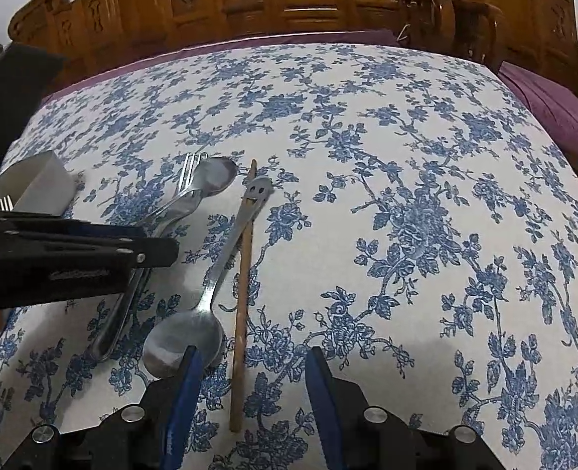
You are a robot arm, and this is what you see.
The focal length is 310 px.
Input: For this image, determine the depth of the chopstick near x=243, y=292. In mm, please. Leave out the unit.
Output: 180
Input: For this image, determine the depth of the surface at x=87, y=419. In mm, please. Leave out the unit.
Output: 131
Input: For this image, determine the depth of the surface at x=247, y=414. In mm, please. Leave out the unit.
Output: 135
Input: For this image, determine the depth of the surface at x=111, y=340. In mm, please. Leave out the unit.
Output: 166
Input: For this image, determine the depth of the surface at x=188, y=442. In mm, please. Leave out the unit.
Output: 125
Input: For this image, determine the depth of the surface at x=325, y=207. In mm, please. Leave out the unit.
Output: 222
